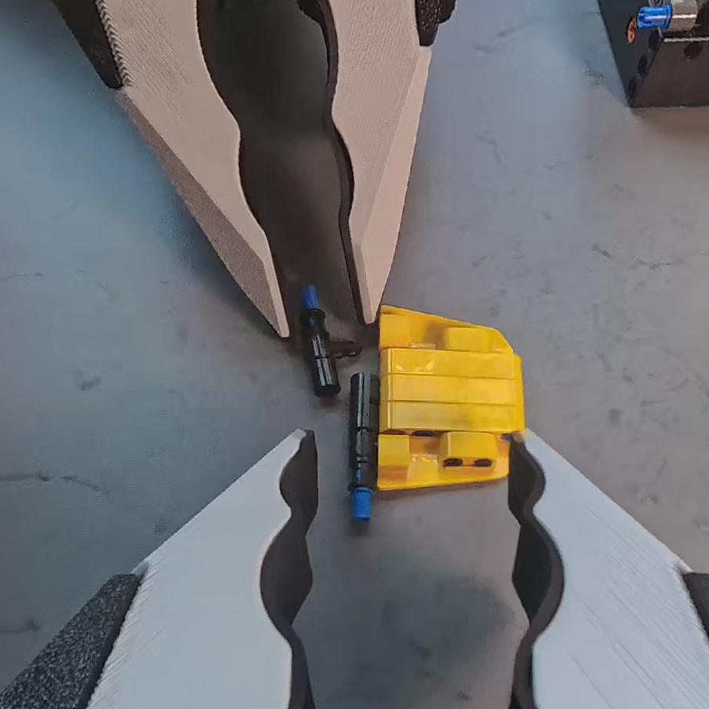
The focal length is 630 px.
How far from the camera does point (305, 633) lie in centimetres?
14.4

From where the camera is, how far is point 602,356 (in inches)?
7.19

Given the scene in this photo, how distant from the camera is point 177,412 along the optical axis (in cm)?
17.4

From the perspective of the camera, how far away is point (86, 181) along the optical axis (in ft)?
0.692

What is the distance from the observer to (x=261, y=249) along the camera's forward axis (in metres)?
0.167
